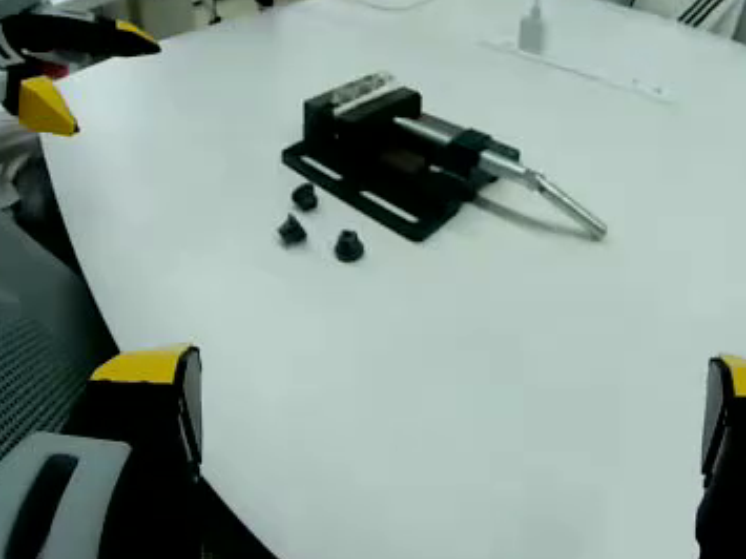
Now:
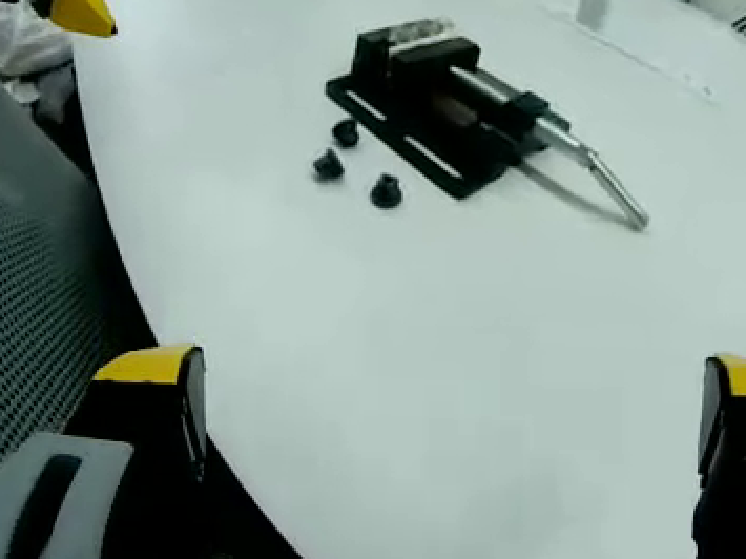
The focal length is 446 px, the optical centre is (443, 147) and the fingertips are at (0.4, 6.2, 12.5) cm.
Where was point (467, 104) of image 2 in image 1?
[414, 150]
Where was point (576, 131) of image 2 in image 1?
[523, 158]
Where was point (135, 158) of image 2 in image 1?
[114, 246]
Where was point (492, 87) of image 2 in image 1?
[436, 130]
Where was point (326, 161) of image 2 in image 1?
[289, 227]
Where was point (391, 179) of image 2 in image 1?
[351, 234]
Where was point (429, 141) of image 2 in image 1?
[384, 192]
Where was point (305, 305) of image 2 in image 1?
[286, 362]
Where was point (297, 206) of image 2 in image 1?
[267, 272]
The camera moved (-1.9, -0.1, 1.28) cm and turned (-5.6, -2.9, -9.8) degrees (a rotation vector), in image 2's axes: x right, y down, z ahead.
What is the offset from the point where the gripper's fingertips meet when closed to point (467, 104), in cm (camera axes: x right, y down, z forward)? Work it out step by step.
Match in image 1: (414, 150)
Lens distortion: small
Without the rotation = (414, 150) rotated by (5.6, 2.9, 9.8) degrees = (440, 103)
Disparity in x = 440 - 467 = -27 px
Pixels from centre = 440 - 443 = -3 px
Depth = (focal length * move right - pixels from centre * move ahead) / disparity = (446 * (-1.9) - (-3) * 1.28) / (-27) = (-847.4 - (-3.84)) / (-27) = -843.56 / (-27) = 31.2 cm
Right of the camera = (x - centre x) * depth / focal length = (467 - 443) * 31.2 / 446 = 1.7 cm
Down from the camera = (y - centre y) * depth / focal length = (104 - 147) * 31.2 / 446 = -3.0 cm
From the fingertips = (right, down, depth) - fingertips = (1.7, -3.0, 31.2) - (0.4, 6.2, 12.5) = (1.3, -9.2, 18.7) cm
Between the fingers? no
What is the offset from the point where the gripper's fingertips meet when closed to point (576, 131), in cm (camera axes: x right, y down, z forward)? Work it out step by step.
Match in image 1: (523, 158)
Lens distortion: too large to triangulate
Depth by eye ~ 35.9 cm
Right of the camera ~ 11.0 cm
Down from the camera ~ -1.4 cm
From the fingertips = (right, down, depth) - fingertips = (11.0, -1.4, 35.9) - (0.4, 6.2, 12.5) = (10.6, -7.6, 23.4) cm
Between the fingers? no
